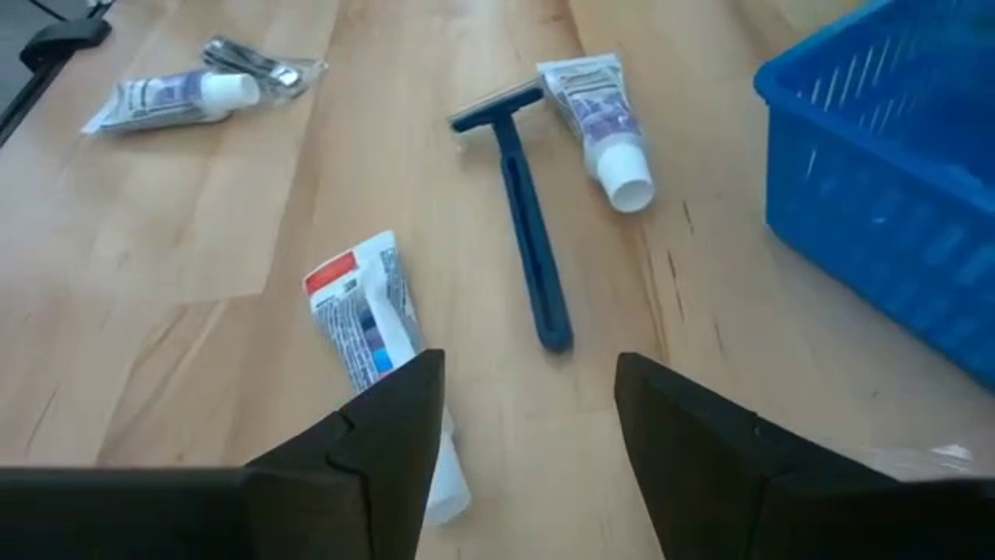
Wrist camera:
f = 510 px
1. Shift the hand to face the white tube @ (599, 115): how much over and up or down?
2.8 centimeters right; 4.8 centimeters up
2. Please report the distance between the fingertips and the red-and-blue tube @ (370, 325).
approximately 6.3 centimeters
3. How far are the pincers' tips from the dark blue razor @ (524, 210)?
approximately 8.5 centimeters
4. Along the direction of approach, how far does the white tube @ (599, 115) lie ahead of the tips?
approximately 9.6 centimeters
